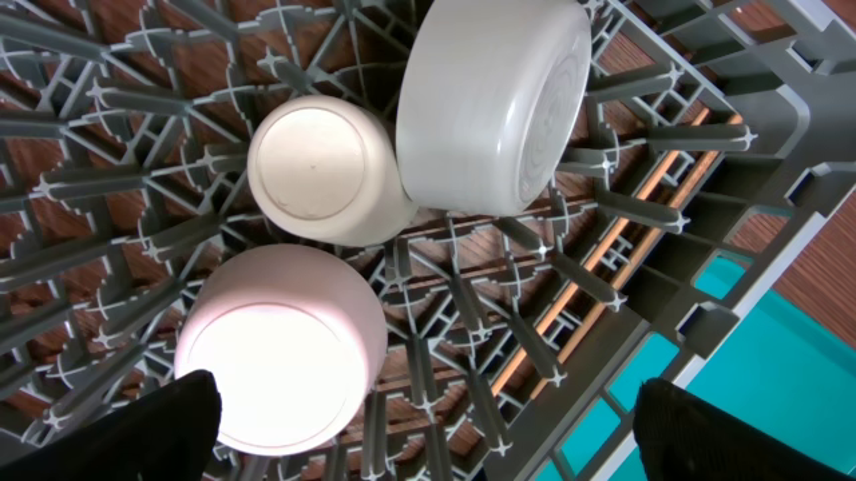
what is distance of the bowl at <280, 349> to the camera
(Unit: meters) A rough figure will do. Roughly 0.21 meters from the viewpoint.
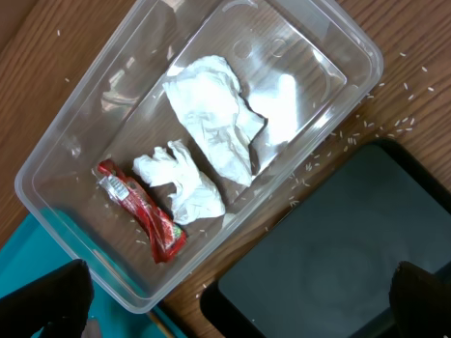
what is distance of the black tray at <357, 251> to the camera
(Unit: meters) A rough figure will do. Roughly 0.34 meters from the viewpoint.
